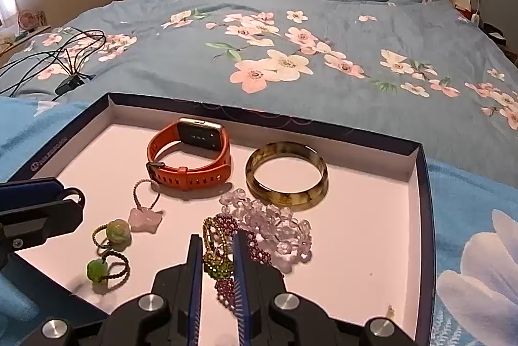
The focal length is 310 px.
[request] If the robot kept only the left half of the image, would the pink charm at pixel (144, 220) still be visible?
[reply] Yes.
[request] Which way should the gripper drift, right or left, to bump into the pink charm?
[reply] Left.
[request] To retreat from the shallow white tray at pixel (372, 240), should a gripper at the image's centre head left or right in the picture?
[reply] Left.
